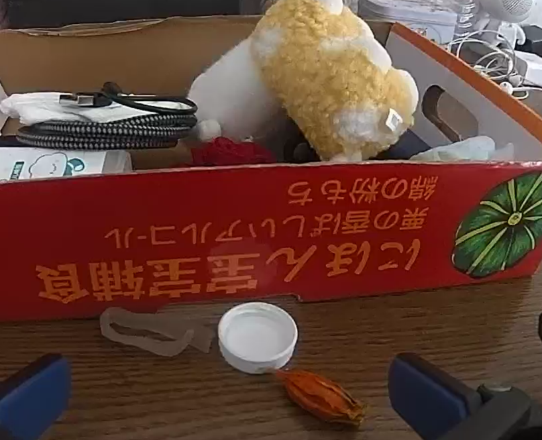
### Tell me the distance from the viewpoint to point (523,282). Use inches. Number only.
9.3

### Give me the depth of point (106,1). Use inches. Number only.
18.7

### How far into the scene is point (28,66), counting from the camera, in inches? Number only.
13.1

